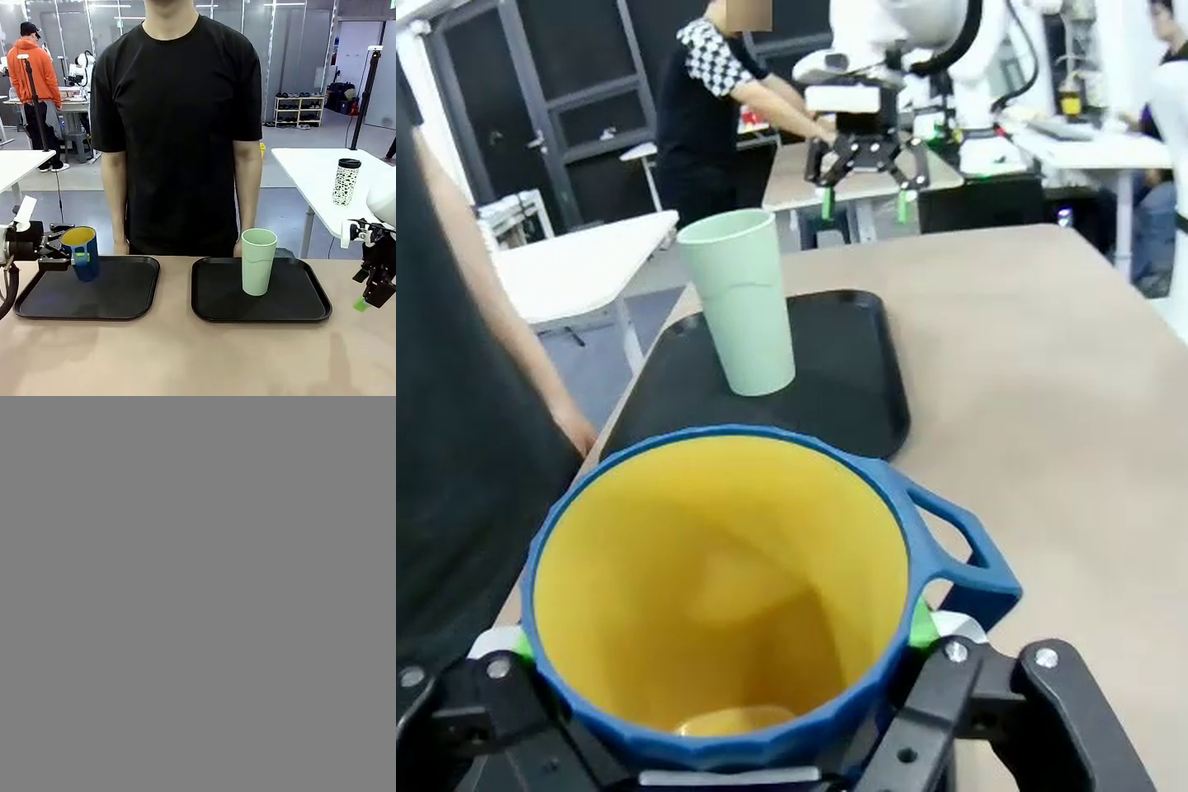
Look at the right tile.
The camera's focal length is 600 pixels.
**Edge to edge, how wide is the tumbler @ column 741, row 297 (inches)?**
Looks like 2.8 inches.

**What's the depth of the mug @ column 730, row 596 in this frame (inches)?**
Maybe 6.2 inches.

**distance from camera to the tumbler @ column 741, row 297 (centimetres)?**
It's 50.9 centimetres away.

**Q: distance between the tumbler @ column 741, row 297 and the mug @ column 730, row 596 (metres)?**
Best guess: 0.380 metres.

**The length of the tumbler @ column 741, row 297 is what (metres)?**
around 0.176 metres

